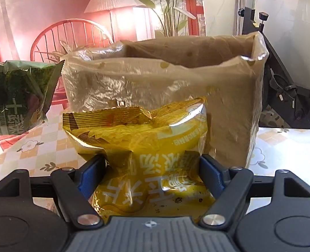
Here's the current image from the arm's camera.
Operator: Give me the depth of point column 54, row 106.
Robot: approximately 0.951 metres
Operator: camera to the yellow bag at pixel column 140, row 143 distance pls
Robot: approximately 0.117 metres
Operator: What's the camera depth reading for point column 137, row 48?
Robot: approximately 0.433 metres
Operator: What depth does the camera see point column 122, row 35 at?
Robot: approximately 0.905 metres
